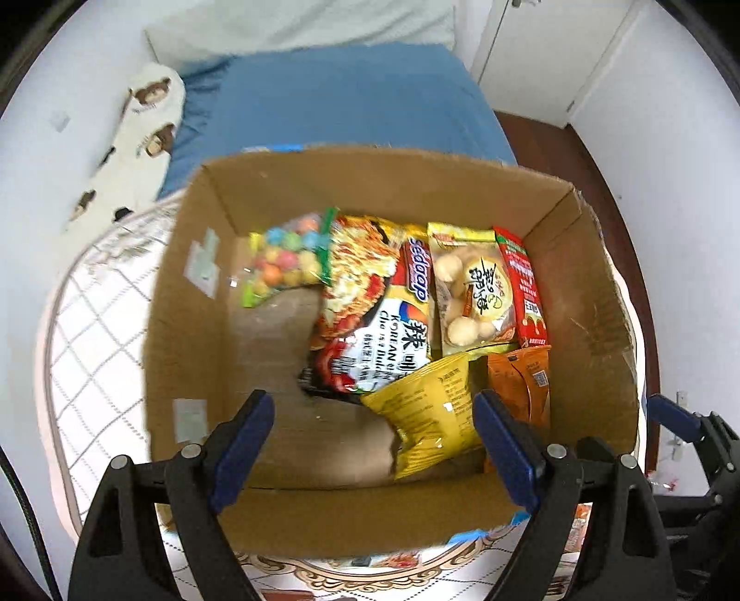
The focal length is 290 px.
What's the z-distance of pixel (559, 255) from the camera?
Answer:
23.4 centimetres
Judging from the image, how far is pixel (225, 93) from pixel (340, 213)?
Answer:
107.7 centimetres
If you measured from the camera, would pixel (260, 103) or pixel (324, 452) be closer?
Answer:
pixel (324, 452)
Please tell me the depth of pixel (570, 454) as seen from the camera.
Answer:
6.3 centimetres
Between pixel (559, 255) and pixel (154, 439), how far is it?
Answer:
35.5 centimetres
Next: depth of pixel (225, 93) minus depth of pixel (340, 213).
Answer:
51.5 centimetres
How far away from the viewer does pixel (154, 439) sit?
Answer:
11.0 centimetres
